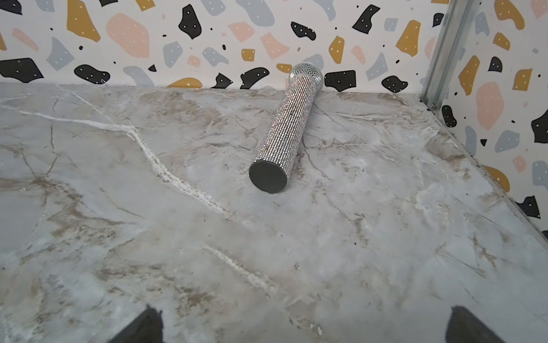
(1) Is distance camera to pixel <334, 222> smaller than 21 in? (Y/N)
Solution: Y
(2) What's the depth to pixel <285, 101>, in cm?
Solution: 34.6 cm
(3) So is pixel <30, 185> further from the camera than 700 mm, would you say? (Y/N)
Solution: N
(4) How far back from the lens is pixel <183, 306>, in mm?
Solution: 209 mm
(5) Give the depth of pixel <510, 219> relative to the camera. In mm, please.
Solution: 263 mm
